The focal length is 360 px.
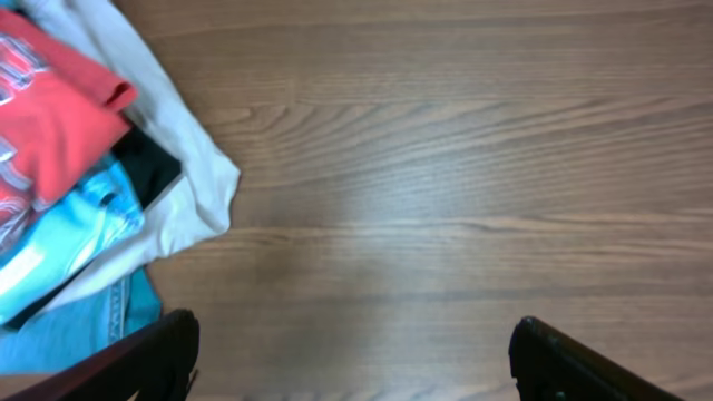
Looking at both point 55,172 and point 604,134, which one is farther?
point 604,134

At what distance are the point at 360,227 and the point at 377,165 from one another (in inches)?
2.58

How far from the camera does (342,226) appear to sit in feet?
1.191

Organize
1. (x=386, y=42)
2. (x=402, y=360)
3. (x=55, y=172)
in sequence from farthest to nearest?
(x=386, y=42) → (x=402, y=360) → (x=55, y=172)

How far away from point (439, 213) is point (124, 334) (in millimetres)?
320

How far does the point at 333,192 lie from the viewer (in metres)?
0.366

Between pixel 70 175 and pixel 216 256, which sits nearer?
pixel 70 175

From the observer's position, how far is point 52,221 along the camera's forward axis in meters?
0.244

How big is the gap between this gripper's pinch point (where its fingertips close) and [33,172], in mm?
245

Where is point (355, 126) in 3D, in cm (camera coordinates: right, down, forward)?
(-0.2, -7.7, 37.2)

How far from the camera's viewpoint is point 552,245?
366 millimetres

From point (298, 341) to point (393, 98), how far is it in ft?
0.862

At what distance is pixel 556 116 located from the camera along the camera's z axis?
37.7 cm

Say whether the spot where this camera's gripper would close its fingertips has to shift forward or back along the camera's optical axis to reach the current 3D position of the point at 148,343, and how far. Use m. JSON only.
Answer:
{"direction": "back", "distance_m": 0.022}

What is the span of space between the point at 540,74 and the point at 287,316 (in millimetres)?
362

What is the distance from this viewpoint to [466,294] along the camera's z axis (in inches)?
14.19

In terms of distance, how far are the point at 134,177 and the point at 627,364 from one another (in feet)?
1.595

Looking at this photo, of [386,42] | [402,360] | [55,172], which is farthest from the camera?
[386,42]

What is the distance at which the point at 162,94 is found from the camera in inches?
12.79

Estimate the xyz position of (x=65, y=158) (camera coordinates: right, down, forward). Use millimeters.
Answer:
(-191, -28, 234)

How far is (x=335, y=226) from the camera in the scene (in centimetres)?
36.3

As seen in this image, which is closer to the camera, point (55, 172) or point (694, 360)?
point (55, 172)

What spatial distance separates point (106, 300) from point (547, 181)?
1.451 feet

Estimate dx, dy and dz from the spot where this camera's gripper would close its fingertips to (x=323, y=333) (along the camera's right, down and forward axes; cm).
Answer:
(-3.3, 9.6, 25.9)

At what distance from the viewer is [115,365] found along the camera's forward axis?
6.3cm

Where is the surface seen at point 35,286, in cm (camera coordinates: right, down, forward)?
(-22.8, 6.0, 25.3)

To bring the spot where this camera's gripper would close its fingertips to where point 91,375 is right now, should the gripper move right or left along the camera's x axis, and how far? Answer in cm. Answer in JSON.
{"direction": "left", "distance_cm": 4.3}
